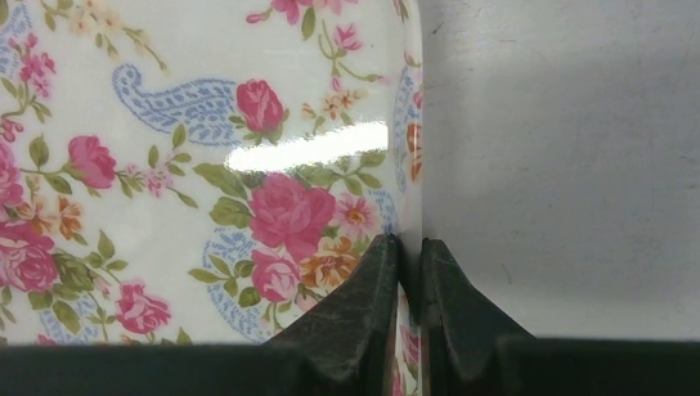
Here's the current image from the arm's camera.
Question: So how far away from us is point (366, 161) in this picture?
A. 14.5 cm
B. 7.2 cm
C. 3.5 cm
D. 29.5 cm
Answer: A

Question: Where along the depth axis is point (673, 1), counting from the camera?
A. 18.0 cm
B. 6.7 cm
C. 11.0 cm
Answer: C

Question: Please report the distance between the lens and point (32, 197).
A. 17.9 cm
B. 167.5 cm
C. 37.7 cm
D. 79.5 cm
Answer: A

